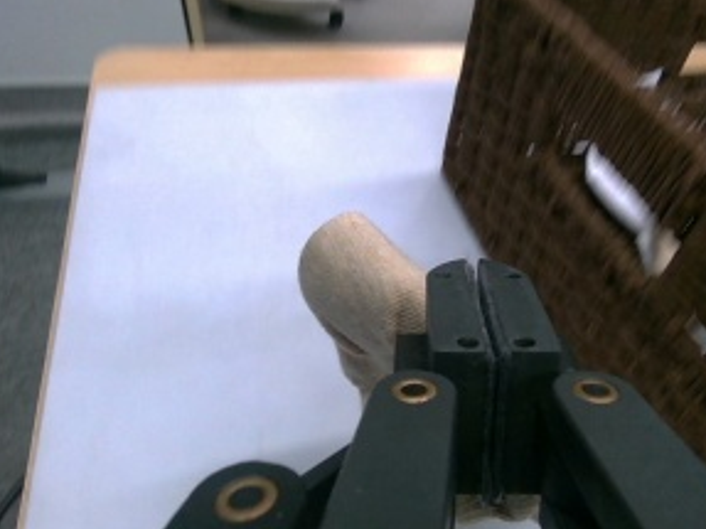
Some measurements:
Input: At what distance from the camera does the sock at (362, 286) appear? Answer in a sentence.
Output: The depth is 11.9 cm.
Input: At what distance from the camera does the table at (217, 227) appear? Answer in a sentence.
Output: The depth is 28.9 cm.
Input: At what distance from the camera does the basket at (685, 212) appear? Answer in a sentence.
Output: The depth is 14.8 cm.
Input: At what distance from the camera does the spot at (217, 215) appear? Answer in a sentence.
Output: The depth is 29.6 cm.
